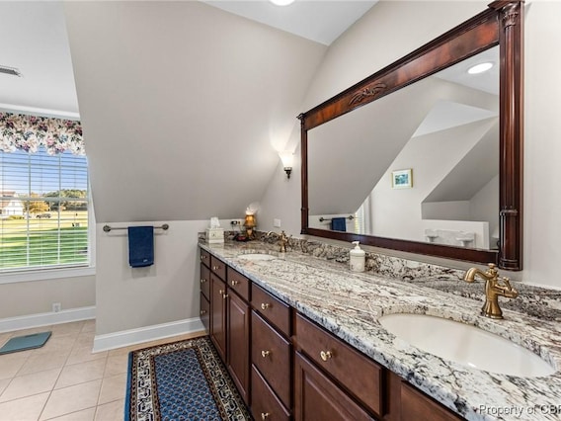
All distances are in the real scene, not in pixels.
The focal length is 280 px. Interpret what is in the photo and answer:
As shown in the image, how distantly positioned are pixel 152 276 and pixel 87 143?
4.55 feet

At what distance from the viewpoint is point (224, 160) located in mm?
2534

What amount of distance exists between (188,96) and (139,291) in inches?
75.7

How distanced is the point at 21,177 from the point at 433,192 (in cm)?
399

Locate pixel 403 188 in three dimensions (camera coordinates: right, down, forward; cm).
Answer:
(67, -12, 153)

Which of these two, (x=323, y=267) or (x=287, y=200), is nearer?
(x=323, y=267)

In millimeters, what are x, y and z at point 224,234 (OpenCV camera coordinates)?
(-630, 272, 3063)

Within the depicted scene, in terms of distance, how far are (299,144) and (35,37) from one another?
196cm

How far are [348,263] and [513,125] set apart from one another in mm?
1087

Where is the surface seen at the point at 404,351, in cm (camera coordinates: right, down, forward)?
(33, 37, 75)

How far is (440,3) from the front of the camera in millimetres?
1309

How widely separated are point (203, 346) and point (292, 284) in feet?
5.51

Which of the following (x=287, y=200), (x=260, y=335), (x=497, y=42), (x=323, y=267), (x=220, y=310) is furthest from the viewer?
(x=287, y=200)

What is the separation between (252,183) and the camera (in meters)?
2.86

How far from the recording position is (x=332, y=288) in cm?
130

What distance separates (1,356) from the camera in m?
2.39

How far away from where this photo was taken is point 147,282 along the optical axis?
8.95 feet

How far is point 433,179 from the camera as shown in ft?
4.61

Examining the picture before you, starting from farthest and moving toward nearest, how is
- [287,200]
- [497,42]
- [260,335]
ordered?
[287,200]
[260,335]
[497,42]

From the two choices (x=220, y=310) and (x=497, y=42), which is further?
(x=220, y=310)

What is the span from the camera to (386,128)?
5.37 ft

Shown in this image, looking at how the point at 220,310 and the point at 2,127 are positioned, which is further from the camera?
the point at 2,127

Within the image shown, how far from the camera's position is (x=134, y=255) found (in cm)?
256
